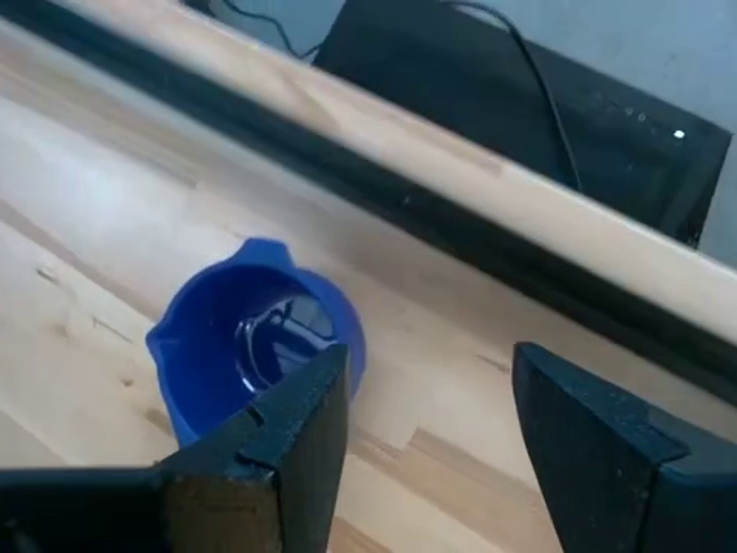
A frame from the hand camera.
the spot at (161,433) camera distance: 24.6 cm
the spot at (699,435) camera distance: 6.4 cm
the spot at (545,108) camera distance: 54.3 cm
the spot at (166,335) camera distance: 19.4 cm
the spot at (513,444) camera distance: 20.2 cm
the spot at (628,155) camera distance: 51.4 cm
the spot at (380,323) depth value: 21.8 cm
